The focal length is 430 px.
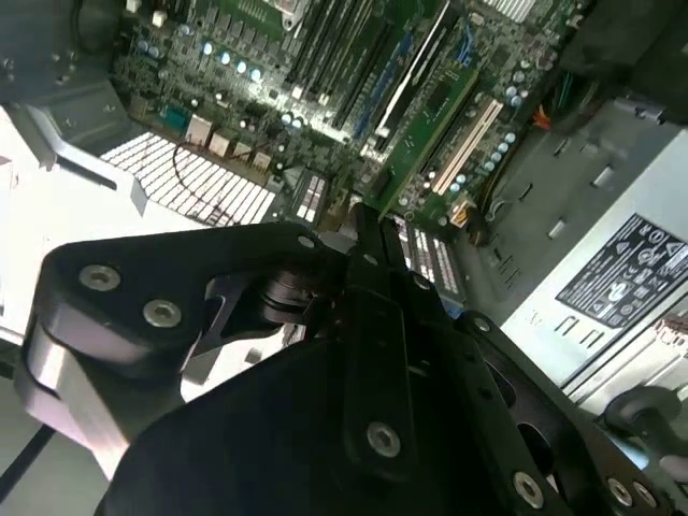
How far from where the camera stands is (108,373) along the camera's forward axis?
0.07m

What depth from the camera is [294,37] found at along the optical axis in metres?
0.33

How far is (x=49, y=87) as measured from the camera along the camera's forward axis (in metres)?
0.26

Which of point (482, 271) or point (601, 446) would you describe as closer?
point (601, 446)

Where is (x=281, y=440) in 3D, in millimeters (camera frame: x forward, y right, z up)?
(63, -9, -28)

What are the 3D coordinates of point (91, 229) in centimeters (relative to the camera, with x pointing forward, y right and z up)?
(45.0, -26.7, 2.8)

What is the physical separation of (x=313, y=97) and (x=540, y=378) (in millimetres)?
282

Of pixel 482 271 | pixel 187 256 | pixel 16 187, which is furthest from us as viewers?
pixel 16 187

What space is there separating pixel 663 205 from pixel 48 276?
26.7cm

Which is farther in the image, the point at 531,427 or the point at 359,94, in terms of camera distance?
the point at 359,94

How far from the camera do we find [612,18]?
0.839ft

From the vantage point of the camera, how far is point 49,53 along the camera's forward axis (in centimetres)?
27.2

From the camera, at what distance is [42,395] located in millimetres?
75

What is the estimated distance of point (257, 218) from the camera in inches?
12.04

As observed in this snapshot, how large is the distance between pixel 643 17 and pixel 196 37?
0.30 metres

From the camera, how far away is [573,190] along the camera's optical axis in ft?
0.86

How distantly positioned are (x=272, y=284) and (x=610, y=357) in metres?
0.26

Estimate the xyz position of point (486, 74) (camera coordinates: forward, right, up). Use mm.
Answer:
(329, 112, 141)

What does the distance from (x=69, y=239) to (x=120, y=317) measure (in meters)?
0.47

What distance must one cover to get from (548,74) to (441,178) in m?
0.11

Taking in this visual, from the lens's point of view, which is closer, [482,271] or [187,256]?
[187,256]

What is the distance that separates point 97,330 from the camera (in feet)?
0.21

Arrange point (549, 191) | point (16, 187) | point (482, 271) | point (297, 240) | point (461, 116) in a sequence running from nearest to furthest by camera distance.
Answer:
point (297, 240) → point (549, 191) → point (482, 271) → point (461, 116) → point (16, 187)
